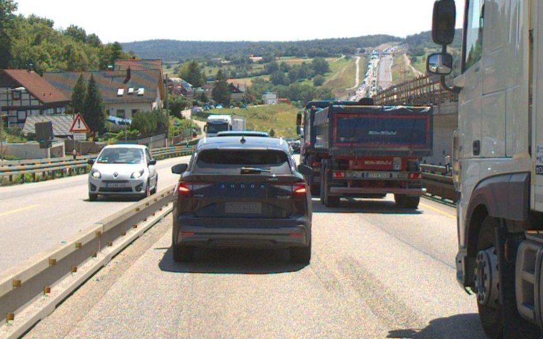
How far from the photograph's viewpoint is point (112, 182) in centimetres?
2821

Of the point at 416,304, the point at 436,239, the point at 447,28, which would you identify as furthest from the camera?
the point at 436,239

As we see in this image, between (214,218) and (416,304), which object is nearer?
(416,304)

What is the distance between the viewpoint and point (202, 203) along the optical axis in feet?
40.3

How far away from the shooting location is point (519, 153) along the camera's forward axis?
7438 mm

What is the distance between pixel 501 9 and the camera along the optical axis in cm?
807

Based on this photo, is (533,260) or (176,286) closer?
(533,260)

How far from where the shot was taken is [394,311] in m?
9.50

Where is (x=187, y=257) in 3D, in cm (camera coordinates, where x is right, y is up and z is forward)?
(-107, -107, 1293)

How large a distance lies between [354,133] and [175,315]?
15632mm

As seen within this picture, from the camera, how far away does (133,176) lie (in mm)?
28184

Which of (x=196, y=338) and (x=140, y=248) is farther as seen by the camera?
(x=140, y=248)

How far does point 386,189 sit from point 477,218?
52.9ft

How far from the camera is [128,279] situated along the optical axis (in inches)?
451

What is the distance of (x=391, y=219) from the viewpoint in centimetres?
2142

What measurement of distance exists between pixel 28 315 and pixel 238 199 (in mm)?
4359

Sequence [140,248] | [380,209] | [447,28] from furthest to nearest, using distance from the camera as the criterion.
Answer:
[380,209]
[140,248]
[447,28]

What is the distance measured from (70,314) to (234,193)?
3.54 metres

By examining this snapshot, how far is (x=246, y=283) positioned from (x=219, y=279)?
14.0 inches

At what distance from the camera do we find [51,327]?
8511 mm

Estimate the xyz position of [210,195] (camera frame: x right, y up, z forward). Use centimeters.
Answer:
(-75, -30, 1234)

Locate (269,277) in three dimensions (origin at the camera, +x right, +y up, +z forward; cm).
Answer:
(-3, -119, 1184)

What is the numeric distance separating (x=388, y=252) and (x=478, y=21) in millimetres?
6269
